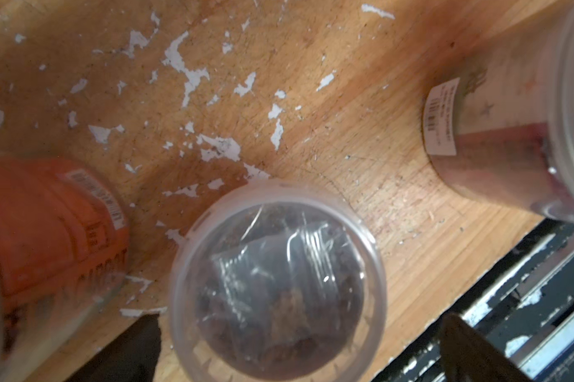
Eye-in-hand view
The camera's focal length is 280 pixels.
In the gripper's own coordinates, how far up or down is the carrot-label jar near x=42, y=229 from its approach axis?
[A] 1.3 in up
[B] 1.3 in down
[A]

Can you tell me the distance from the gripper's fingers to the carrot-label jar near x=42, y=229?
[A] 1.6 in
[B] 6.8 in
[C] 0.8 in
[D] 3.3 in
[D]

